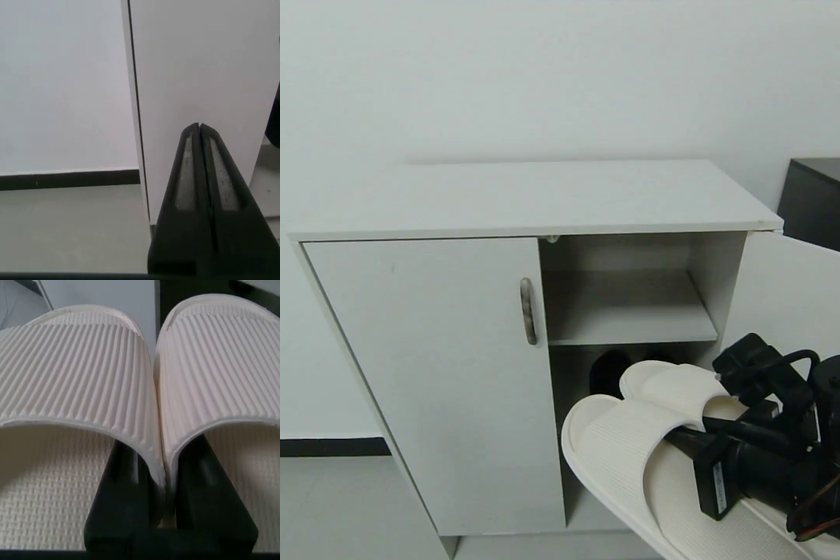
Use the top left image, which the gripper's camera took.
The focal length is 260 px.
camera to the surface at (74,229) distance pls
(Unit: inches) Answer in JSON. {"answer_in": 36.0}
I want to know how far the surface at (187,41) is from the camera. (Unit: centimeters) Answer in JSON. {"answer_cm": 39.0}
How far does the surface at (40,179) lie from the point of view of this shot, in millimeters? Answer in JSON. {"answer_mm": 1005}
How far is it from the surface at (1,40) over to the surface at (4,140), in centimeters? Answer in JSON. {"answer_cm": 33.9}
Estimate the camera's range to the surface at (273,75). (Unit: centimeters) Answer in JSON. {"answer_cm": 42.3}
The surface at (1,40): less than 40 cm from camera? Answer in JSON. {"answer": false}
